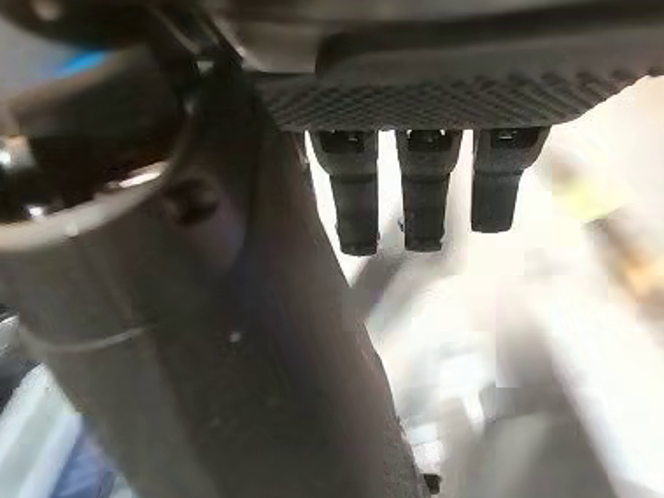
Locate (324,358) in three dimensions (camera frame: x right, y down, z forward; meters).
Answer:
(-0.001, 0.014, 0.066)

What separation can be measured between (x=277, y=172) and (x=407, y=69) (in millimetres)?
19

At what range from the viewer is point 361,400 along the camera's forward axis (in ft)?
0.238

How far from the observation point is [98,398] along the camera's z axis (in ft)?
0.189

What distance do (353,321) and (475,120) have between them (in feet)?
0.115

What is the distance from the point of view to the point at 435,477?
20.9 cm

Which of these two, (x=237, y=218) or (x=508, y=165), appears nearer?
(x=237, y=218)

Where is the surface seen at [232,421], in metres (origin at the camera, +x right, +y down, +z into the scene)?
(-0.012, 0.020, 0.061)

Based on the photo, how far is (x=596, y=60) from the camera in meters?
0.063

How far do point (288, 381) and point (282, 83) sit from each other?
35 millimetres

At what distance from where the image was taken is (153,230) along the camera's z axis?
2.02 inches

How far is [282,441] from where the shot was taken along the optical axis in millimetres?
64

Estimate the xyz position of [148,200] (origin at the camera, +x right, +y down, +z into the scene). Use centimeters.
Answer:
(-1.6, -0.4, 5.0)

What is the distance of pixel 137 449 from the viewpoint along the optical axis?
61 millimetres

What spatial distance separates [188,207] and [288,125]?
28 millimetres

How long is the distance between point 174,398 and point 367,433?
2.9 centimetres

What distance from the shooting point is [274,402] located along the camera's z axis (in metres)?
0.062

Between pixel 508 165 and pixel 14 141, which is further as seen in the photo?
pixel 508 165

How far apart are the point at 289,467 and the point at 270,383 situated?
14 millimetres

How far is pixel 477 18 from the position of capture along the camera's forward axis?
0.056m

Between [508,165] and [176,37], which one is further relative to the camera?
[508,165]
